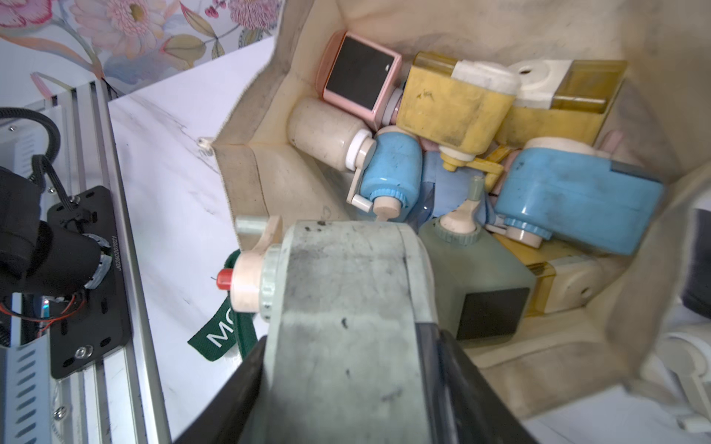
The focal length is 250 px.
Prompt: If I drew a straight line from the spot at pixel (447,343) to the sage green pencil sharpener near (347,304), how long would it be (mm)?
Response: 38 millimetres

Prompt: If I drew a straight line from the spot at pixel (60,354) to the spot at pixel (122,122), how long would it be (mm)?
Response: 296 millimetres

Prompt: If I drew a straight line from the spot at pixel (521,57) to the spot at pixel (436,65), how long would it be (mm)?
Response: 83 millimetres

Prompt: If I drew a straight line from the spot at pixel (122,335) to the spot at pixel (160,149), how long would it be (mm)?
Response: 229 millimetres

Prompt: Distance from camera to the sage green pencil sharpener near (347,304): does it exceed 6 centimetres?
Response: yes

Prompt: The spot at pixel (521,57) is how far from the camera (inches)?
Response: 8.8 inches

